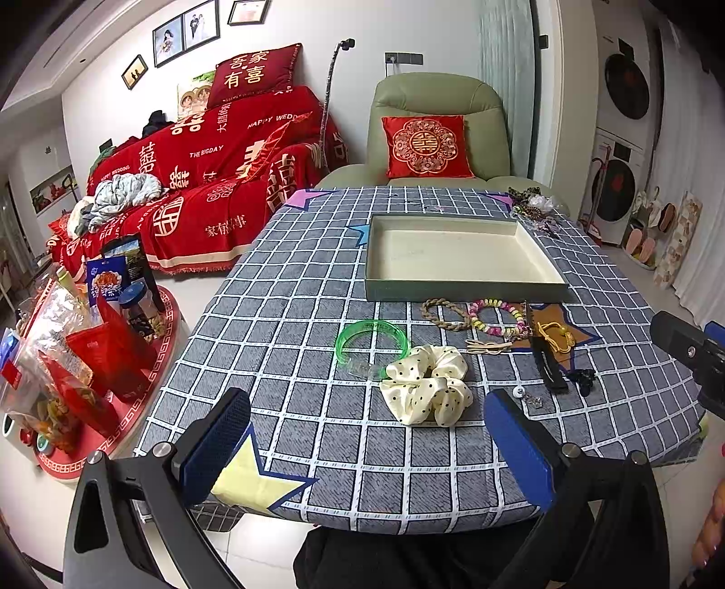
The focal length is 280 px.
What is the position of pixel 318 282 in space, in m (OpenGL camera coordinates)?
(-0.067, 0.039, -0.393)

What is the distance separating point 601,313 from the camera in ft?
1.021

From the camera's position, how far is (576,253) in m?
0.439

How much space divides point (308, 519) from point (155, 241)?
1.652m

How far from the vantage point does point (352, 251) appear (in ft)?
1.502

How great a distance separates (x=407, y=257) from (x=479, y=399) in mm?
251

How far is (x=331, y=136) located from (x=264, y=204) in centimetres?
73.2

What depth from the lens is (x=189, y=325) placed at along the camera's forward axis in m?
1.146

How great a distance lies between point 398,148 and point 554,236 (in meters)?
0.918

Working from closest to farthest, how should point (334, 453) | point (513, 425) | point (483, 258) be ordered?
point (513, 425), point (334, 453), point (483, 258)

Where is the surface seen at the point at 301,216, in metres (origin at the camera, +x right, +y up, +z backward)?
(-0.143, 0.209, -0.587)

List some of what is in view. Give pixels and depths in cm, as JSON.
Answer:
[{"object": "scrunchie", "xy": [426, 385], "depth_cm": 20.9}]

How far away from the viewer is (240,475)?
0.634ft

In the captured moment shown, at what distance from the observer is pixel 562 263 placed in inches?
15.99

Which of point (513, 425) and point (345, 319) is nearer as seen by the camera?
point (513, 425)

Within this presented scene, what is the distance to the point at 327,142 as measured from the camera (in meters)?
1.428

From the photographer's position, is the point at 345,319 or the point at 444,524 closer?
the point at 444,524

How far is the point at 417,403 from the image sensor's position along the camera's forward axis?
0.693 ft
